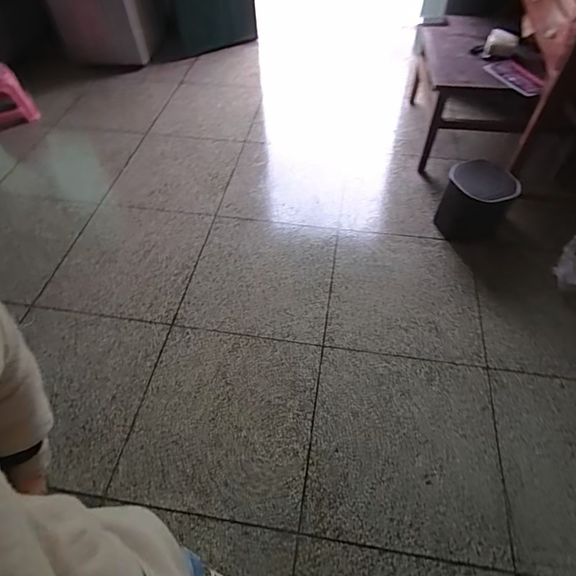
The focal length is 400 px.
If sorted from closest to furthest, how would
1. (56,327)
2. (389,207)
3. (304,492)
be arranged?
1. (304,492)
2. (56,327)
3. (389,207)

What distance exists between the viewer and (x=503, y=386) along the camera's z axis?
1.344 meters

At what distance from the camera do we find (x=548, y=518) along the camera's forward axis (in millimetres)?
1104

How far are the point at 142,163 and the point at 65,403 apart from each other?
131.3 centimetres

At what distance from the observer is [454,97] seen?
5.888ft

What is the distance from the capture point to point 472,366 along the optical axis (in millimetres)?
1388

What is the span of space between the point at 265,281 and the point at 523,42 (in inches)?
65.29

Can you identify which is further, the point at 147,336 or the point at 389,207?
the point at 389,207

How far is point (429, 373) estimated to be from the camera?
1.374 meters

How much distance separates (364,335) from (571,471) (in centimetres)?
73.9

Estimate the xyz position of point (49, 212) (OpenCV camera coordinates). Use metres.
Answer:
(-1.119, -0.354, 1.900)

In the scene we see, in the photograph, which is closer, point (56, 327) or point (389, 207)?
point (56, 327)

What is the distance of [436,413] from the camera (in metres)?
1.295

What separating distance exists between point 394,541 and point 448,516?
6.71 inches

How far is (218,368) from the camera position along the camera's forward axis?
141.3 centimetres

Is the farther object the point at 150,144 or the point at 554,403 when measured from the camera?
the point at 150,144

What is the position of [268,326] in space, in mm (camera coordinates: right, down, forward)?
(-74, 146, 1507)

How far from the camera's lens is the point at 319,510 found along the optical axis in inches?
44.83

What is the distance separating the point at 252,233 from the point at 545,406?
1.301 m

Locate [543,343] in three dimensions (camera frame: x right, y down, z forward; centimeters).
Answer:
(91.7, 19.9, 142.4)

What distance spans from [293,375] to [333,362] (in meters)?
0.149

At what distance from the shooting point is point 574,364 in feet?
4.524

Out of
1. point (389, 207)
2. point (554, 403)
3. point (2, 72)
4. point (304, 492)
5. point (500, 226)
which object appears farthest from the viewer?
point (2, 72)
